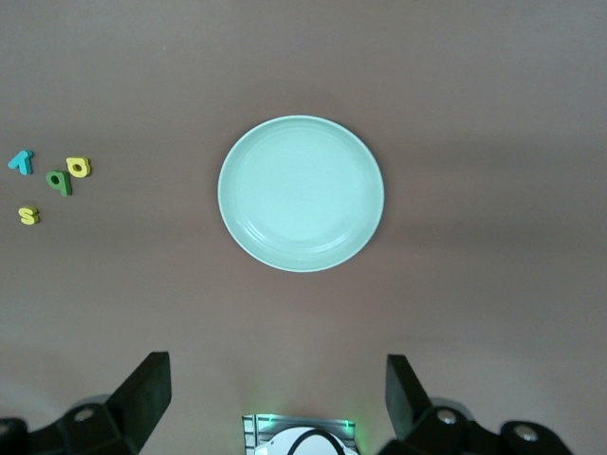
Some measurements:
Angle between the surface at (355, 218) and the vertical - 68°
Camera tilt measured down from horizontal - 65°
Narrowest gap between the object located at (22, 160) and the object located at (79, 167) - 4.4 cm
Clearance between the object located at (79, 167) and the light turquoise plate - 17.2 cm
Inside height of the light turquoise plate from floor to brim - 1.9 cm
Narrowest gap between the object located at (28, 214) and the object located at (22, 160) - 4.6 cm
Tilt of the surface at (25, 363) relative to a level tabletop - 0°
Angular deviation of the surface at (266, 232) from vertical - 82°
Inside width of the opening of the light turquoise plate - 18.8 cm
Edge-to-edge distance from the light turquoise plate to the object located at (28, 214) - 26.1 cm
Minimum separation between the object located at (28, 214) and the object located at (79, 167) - 8.4 cm
